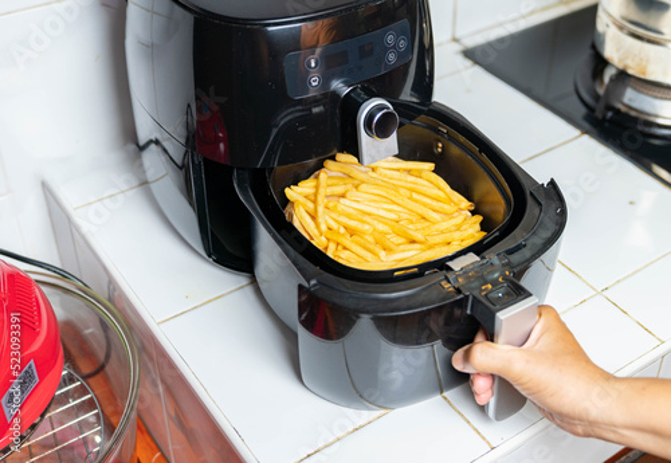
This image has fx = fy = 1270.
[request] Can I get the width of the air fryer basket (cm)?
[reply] Around 20 centimetres
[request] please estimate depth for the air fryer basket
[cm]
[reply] Around 111 centimetres
